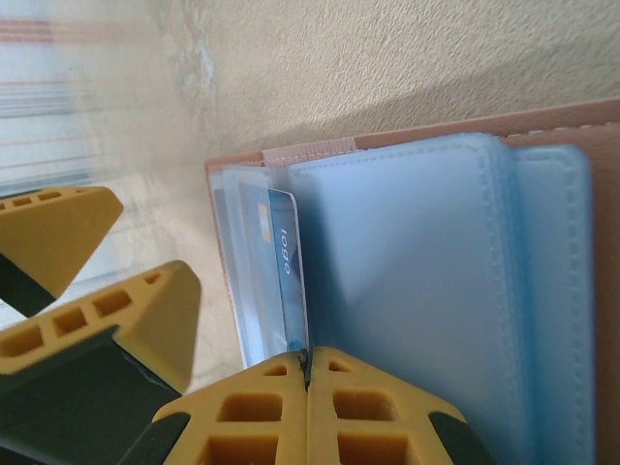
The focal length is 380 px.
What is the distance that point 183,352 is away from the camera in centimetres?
12.2

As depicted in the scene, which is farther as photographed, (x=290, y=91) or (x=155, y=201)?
(x=155, y=201)

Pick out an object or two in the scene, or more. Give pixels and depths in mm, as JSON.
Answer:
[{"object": "blue credit card", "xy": [284, 262], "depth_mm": 99}]

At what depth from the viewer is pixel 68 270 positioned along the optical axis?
201mm

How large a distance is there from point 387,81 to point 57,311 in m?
0.109

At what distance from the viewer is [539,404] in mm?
62

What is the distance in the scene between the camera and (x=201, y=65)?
0.151m

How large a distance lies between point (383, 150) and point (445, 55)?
0.020 meters

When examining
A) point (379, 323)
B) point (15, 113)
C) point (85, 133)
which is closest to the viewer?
point (379, 323)

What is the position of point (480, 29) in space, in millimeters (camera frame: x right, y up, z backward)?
(28, 32, -61)

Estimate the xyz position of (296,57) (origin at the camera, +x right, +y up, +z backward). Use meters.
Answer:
(-0.003, 0.046, -0.100)

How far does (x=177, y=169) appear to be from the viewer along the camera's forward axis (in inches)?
8.26

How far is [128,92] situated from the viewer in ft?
0.846

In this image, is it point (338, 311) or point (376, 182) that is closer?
point (376, 182)

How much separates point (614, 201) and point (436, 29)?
40 mm

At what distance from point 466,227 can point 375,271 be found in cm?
2.5

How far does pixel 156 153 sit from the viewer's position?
0.786ft

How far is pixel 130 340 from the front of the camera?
10.2 cm
